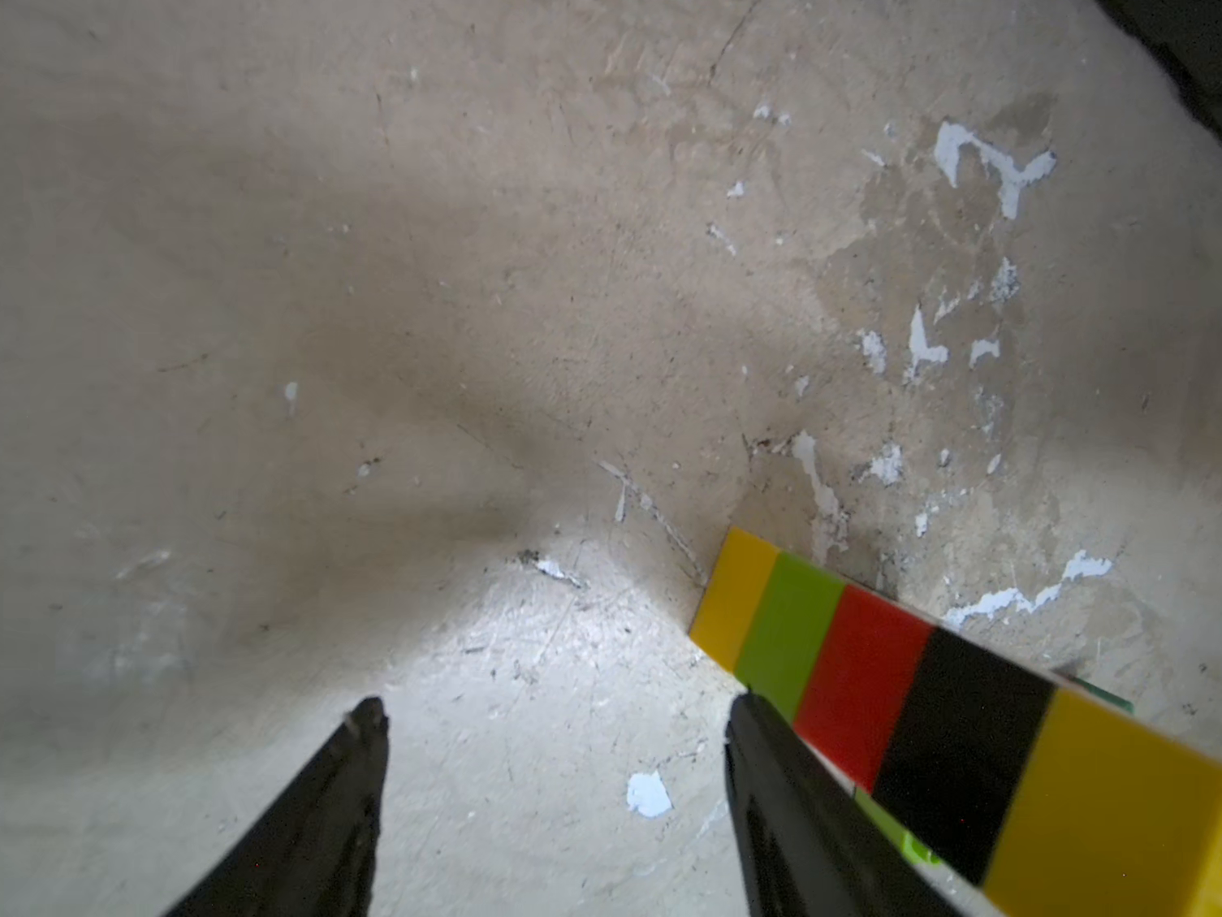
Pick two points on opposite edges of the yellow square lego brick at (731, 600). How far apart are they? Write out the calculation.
Actual size ≈ 3.1 cm
Edge pixels: (710, 655), (756, 536)
Size in pixels = sqrt((756 - 710)^2 + (655 - 536)^2) = 128 px
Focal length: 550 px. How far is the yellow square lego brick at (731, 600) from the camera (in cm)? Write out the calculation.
Depth = focal length * actual size / size in pixels = 550 * 3.1 / 128 = 13.3 cm
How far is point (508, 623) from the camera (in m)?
0.13
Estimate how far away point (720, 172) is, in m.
0.14
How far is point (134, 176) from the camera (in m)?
0.09
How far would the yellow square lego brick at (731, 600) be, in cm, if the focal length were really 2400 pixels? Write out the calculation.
Depth = focal length * actual size / size in pixels = 2400 * 3.1 / 128 = 58.1 cm
